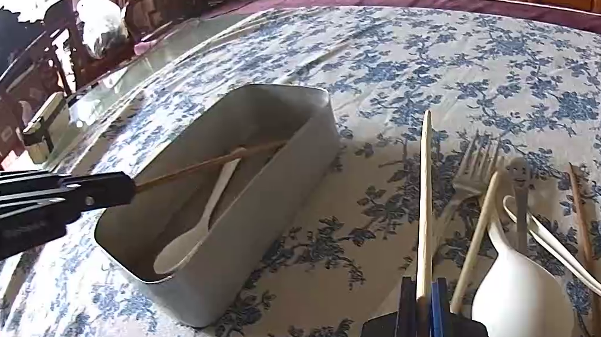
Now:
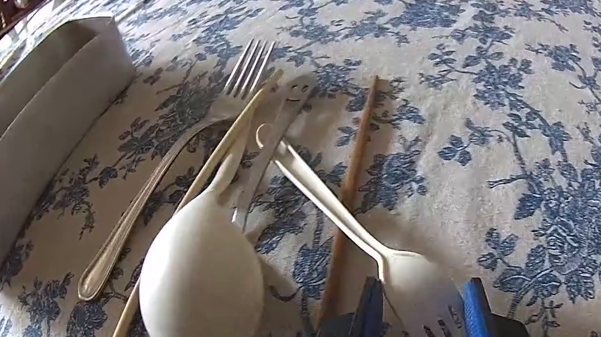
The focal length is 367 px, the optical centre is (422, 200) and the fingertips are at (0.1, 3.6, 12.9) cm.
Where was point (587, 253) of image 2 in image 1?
out of view
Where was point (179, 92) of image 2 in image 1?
[406, 167]
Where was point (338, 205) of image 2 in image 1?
[571, 258]
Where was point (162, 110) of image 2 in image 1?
[396, 182]
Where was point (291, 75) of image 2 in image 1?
[506, 160]
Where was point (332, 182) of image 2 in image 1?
[571, 241]
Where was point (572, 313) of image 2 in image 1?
out of view
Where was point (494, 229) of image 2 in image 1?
out of view
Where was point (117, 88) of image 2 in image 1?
[330, 158]
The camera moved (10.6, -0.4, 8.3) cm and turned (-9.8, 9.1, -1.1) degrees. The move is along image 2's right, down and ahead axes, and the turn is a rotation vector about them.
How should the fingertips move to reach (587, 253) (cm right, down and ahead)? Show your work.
Match in image 1: out of view, so can't triangulate
Depth by eye ~ 15.9 cm
Right of the camera ~ 7.7 cm
Down from the camera ~ 2.5 cm
From the fingertips = (right, down, depth) - fingertips = (7.7, 2.5, 15.9) - (0.1, 3.6, 12.9) = (7.6, -1.1, 3.0) cm
Would the fingertips close on that exact spot? no
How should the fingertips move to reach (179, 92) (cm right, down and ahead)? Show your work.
Match in image 1: (406, 167)
Lens distortion: too large to triangulate
Depth by eye ~ 20.0 cm
Right of the camera ~ -16.5 cm
Down from the camera ~ -7.3 cm
From the fingertips = (right, down, depth) - fingertips = (-16.5, -7.3, 20.0) - (0.1, 3.6, 12.9) = (-16.6, -10.9, 7.1) cm
Would the fingertips close on that exact spot? no
